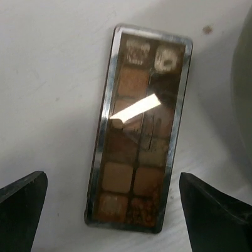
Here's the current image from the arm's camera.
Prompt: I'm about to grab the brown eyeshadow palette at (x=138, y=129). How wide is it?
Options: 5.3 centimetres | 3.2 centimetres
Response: 5.3 centimetres

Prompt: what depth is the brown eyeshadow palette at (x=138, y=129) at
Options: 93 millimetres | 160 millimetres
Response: 160 millimetres

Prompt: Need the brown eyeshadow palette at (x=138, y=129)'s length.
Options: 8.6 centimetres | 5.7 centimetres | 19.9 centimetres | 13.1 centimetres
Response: 13.1 centimetres

